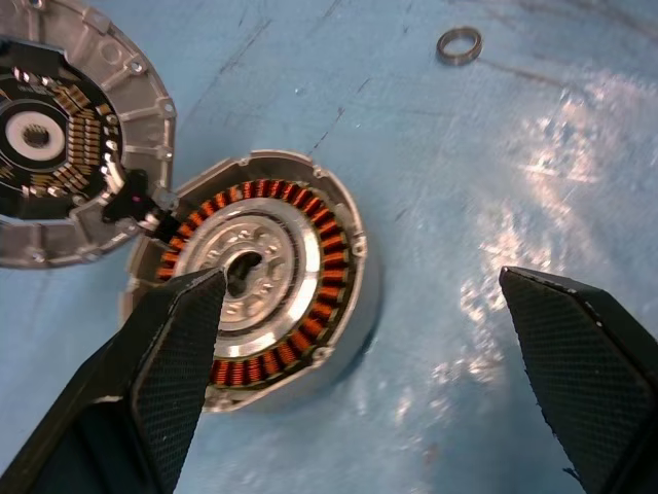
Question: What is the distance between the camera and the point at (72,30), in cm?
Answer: Approximately 12 cm.

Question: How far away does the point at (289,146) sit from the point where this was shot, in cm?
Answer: It's 20 cm away.

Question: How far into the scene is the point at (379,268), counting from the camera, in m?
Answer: Close to 0.16 m.

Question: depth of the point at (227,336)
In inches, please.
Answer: It's about 5 in away.

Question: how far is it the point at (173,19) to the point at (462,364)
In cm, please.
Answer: Straight line: 30 cm.

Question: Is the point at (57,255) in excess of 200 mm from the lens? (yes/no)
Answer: no

